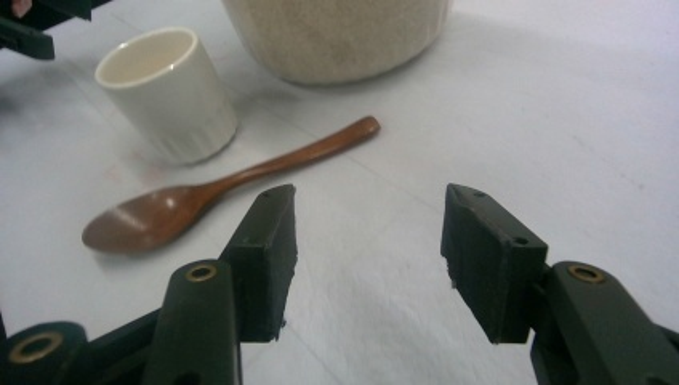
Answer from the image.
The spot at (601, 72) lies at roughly 22.4 centimetres from the camera.
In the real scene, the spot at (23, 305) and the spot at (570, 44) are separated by 38.7 centimetres, point to point.
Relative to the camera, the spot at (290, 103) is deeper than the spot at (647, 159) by 8.6 centimetres.
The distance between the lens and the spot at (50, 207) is 24.1 centimetres.
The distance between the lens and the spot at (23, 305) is 19.3 centimetres.
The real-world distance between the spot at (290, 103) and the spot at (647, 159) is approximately 21.9 centimetres.
